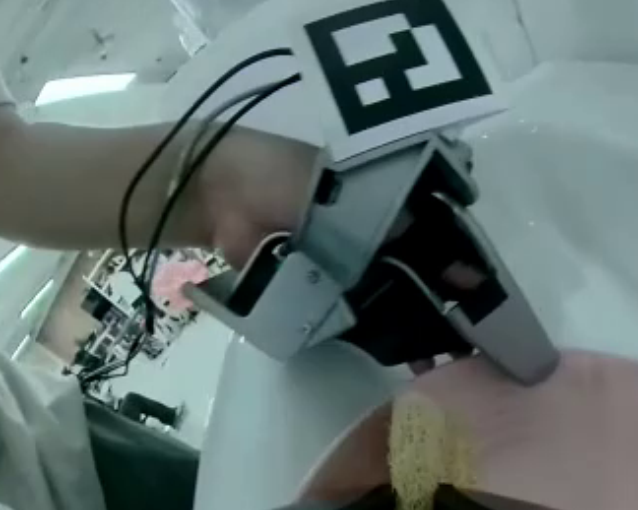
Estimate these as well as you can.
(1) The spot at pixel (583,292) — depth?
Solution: The spot at pixel (583,292) sits about 173 mm away.
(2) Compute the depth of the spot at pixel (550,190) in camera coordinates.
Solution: 215 mm from the camera.
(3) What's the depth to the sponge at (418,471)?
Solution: 83 mm.
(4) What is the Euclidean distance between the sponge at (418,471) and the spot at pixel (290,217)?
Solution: I'd say 113 mm.
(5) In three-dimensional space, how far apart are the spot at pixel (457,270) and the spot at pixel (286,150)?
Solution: Just about 89 mm.
